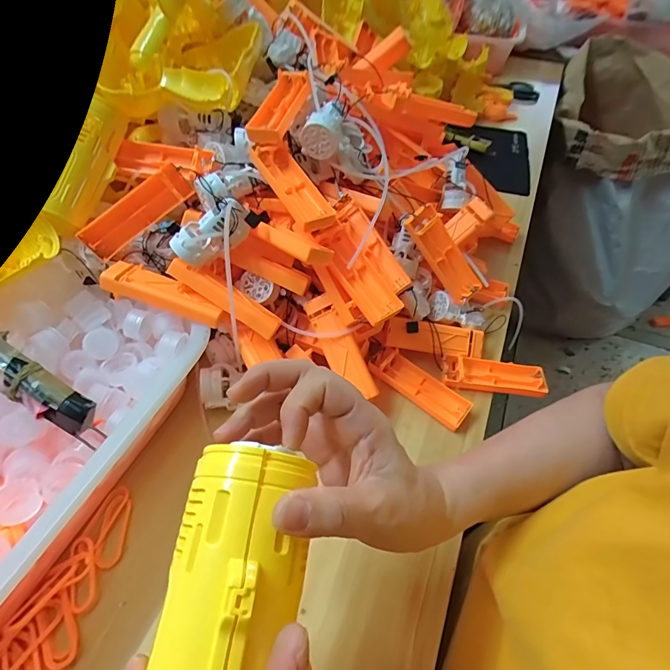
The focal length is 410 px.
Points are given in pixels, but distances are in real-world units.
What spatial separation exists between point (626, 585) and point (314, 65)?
531 millimetres

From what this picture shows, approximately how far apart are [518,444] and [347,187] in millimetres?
287

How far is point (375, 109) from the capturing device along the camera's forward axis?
0.436m

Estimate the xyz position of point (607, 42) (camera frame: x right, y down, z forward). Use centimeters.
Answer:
(67.6, -72.6, 101.4)

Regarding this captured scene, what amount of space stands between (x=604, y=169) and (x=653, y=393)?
3.096 ft

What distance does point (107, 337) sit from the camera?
36.1 cm

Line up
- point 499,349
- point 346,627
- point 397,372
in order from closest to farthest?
point 346,627
point 397,372
point 499,349

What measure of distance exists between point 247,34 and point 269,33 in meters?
0.070

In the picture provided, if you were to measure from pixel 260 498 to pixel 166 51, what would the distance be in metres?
0.479

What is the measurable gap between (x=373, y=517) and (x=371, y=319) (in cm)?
19.6

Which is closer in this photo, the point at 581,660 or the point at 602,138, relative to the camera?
the point at 581,660

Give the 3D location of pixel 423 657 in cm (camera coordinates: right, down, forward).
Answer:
(6.5, 23.7, 30.0)

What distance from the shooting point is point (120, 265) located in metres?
0.374

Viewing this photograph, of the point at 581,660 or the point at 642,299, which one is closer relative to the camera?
the point at 581,660

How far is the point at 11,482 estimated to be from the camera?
11.46 inches

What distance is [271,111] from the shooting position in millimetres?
408

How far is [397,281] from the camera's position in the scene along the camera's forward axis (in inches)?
14.96

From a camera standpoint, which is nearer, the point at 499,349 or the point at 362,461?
the point at 362,461

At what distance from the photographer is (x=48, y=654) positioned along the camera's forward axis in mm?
281

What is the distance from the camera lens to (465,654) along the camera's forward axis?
27.7 cm

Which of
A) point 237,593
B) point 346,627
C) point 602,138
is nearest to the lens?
point 237,593

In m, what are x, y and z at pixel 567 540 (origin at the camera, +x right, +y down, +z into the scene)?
(0.132, 0.116, 0.231)

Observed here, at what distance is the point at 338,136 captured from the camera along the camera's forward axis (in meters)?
0.384
